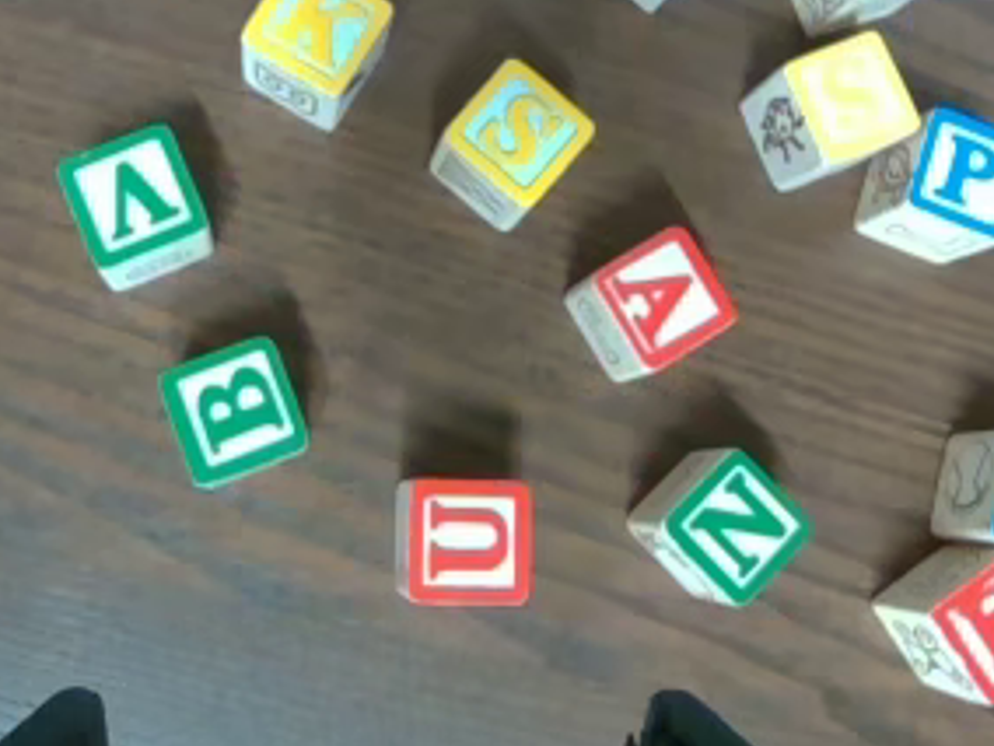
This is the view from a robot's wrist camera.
Does a 19 mm opening suffice to grasp the yellow block near column 519, row 131 across its width? Yes or no?
No
Tell me the distance from the camera to the cube near column 320, row 22. In mm, please.
The cube near column 320, row 22 is at a depth of 294 mm.
How far is the yellow block near column 519, row 131 from me, looking through this camera? In mm, please.
The camera's distance to the yellow block near column 519, row 131 comes out to 295 mm.
